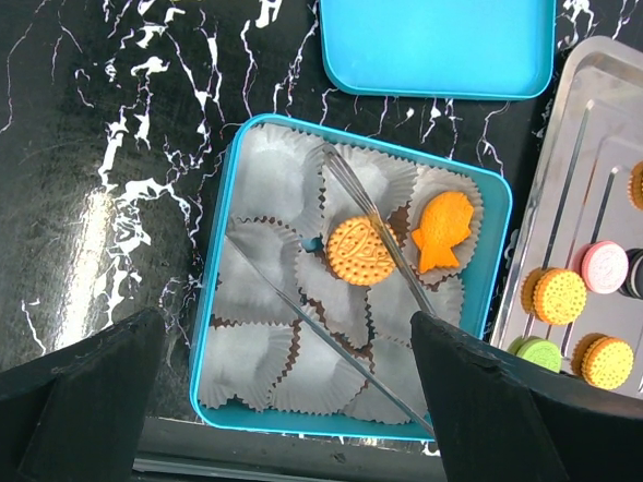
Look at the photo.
> To separate the paper cup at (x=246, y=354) from the round orange cookie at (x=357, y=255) by inserting the gripper between them, on which side of the paper cup does it enter in the image, left or right?
Right
> Cutting a strip off one side of this photo to lose the round orange cookie but keep the paper cup, which side should I cut, left or right?
Right
> If the blue box at (x=479, y=275) were knocked straight sideways toward the closer of the photo's left and right edges, which edge would it head for, left or right?
Right
> To crop the round orange cookie out of the photo while keeping the paper cup, which edge should you trim from: bottom or top?
Top
